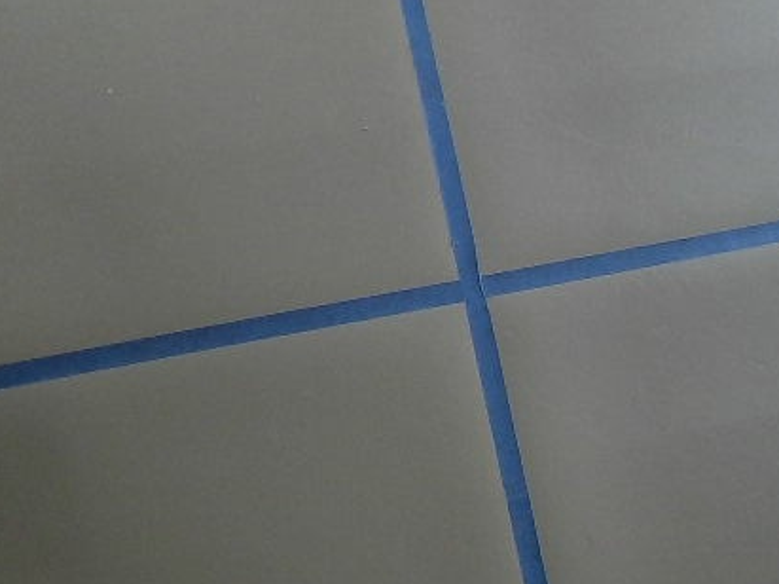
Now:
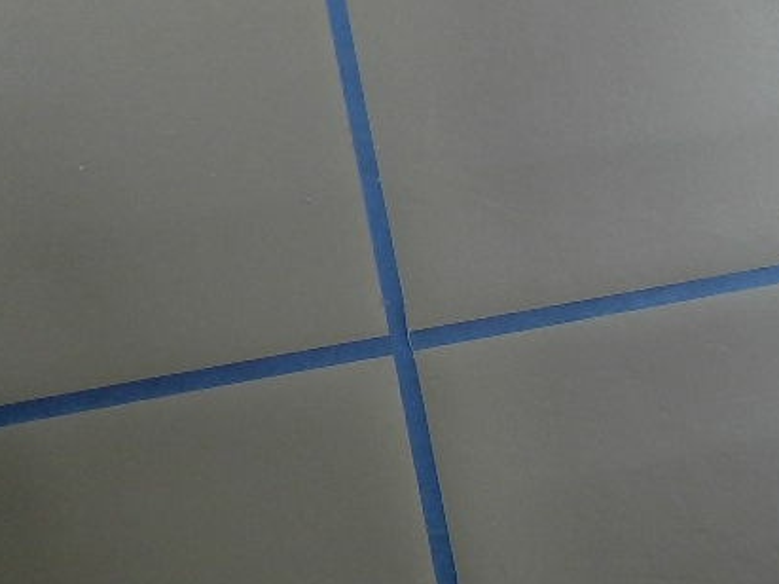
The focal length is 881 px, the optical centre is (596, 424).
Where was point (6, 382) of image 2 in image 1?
[35, 333]
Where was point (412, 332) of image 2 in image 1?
[484, 277]
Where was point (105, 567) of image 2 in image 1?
[154, 539]
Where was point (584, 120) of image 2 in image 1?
[669, 37]
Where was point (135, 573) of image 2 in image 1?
[188, 545]
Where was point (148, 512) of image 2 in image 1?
[200, 478]
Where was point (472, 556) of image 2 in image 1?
[555, 523]
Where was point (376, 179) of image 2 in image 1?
[440, 103]
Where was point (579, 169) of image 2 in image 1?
[664, 93]
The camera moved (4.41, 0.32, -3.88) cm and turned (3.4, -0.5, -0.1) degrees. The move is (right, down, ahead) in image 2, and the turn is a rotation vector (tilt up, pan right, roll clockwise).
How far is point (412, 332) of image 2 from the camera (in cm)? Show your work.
Same point in image 1: (484, 277)
Lens distortion: small
With the camera's turn undone = (484, 277) rotated by (-3.4, 0.5, 0.1) degrees = (493, 330)
Disparity in x = 493 - 412 = 81 px
Pixels from centre = 493 - 596 = -103 px
Depth = (focal length * move right - pixels from centre * move ahead) / disparity = (881 * 4.41 - (-103) * (-3.88)) / 81 = (3885.21 - 399.64) / 81 = 3485.57 / 81 = 43.0 cm
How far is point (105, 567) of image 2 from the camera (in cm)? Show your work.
Same point in image 1: (154, 539)
Lens distortion: small
With the camera's turn undone = (154, 539) rotated by (-3.4, 0.5, 0.1) degrees = (159, 591)
Disparity in x = 159 - 105 = 54 px
Pixels from centre = 159 - 596 = -437 px
Depth = (focal length * move right - pixels from centre * move ahead) / disparity = (881 * 4.41 - (-437) * (-3.88)) / 54 = (3885.21 - 1695.56) / 54 = 2189.65 / 54 = 40.5 cm
